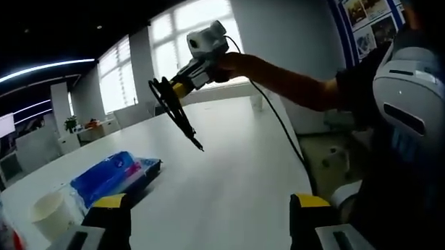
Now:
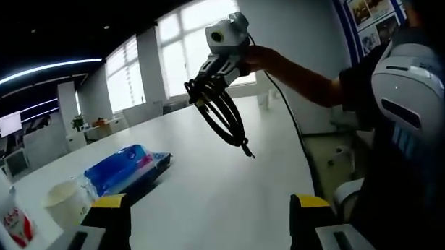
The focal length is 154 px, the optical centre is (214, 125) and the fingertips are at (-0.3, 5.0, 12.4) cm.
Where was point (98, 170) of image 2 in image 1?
[84, 180]
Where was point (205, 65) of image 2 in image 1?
[183, 68]
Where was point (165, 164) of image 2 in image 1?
[155, 171]
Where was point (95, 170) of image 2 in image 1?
[81, 180]
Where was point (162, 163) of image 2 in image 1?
[152, 170]
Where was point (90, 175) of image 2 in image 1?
[76, 186]
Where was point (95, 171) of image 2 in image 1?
[82, 181]
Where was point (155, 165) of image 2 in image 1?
[144, 173]
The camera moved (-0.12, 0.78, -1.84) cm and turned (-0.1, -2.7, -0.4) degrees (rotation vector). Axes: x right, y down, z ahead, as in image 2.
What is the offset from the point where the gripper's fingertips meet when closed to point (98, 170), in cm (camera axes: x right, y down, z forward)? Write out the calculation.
Same point in image 1: (84, 180)
Lens distortion: too large to triangulate
Estimated depth ≈ 20.0 cm
Right of the camera ≈ -20.2 cm
Down from the camera ≈ 7.8 cm
Offset = (right, down, depth) − fingertips = (-20.2, 7.8, 20.0) − (-0.3, 5.0, 12.4) = (-19.9, 2.8, 7.6) cm
Would the fingertips close on that exact spot? no
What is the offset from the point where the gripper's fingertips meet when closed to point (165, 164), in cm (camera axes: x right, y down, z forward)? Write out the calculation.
Same point in image 1: (155, 171)
Lens distortion: small
With the camera's turn undone = (155, 171) rotated by (0.1, 2.7, 0.4) degrees = (163, 170)
Parallax in y = 170 − 164 = 6 px, too small to triangulate
Estimated depth ≈ 33.7 cm
Right of the camera ≈ -11.5 cm
Down from the camera ≈ 9.0 cm
Offset = (right, down, depth) − fingertips = (-11.5, 9.0, 33.7) − (-0.3, 5.0, 12.4) = (-11.2, 4.0, 21.3) cm
Would the fingertips close on that exact spot? no
